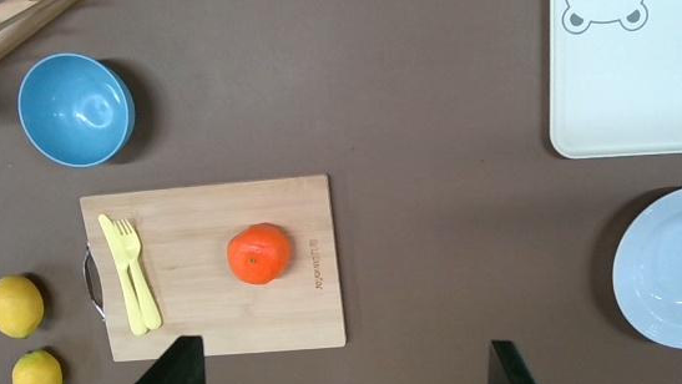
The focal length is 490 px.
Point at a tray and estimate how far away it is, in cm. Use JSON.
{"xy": [663, 11], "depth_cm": 58.6}
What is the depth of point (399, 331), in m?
0.669
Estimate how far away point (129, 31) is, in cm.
60.8
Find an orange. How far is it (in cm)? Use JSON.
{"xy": [258, 253], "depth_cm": 58.2}
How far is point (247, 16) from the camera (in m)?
0.601
